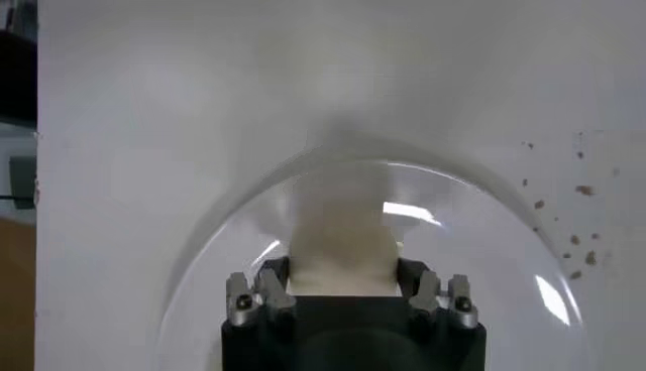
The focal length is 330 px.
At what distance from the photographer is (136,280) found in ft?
0.85

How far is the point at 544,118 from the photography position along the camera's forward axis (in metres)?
0.28

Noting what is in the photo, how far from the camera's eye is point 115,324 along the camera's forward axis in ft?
0.84

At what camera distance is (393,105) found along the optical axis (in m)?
0.28

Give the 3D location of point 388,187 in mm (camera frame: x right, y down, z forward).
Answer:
(47, 0, 252)

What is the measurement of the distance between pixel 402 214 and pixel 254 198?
0.372 ft

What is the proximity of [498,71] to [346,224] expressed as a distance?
0.611ft

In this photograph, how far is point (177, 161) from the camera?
0.878ft

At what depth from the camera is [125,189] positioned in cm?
26.5

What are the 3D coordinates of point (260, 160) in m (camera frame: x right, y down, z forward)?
(-0.054, -0.021, 0.270)

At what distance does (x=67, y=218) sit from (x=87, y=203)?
1.9 centimetres

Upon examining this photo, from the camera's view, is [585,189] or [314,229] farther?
[585,189]

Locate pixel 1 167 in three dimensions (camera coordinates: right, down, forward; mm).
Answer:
(-744, -44, 752)

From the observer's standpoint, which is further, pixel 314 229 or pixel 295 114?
pixel 295 114

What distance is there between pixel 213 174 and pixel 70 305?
150 mm

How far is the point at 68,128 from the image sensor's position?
26.6 cm

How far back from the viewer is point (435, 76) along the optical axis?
11.01 inches

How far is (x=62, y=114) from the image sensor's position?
26.7 centimetres

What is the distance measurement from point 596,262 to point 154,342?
1.203 ft

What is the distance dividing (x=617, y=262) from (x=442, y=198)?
0.17 metres

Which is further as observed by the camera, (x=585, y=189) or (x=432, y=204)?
(x=585, y=189)
